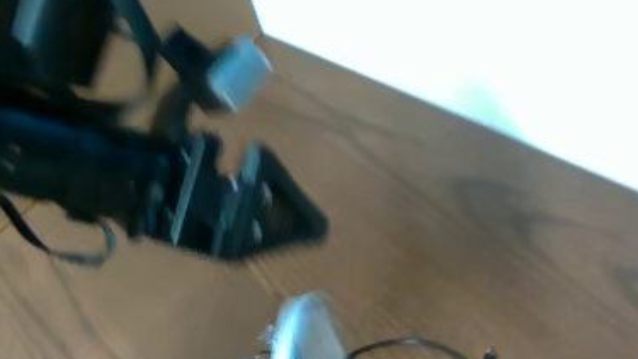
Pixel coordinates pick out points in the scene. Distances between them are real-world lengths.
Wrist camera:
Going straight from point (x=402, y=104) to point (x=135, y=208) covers 0.584 m.
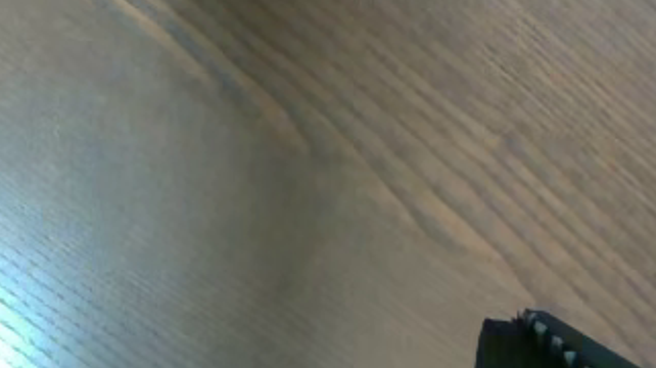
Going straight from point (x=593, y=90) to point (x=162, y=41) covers 0.254 m.
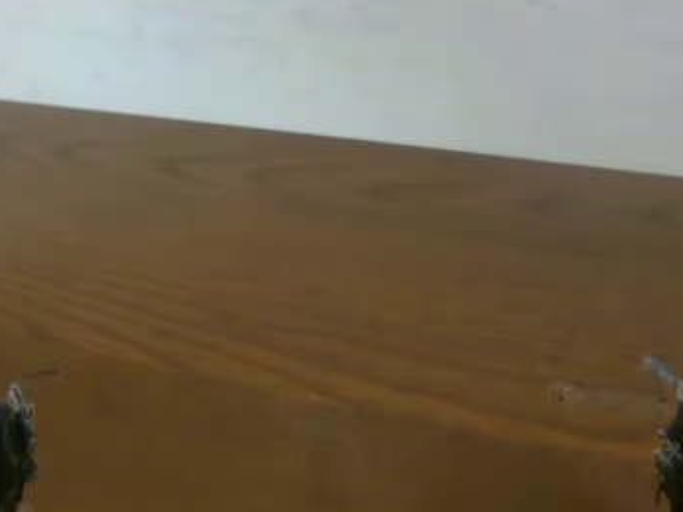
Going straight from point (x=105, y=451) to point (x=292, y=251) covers 0.199 m.
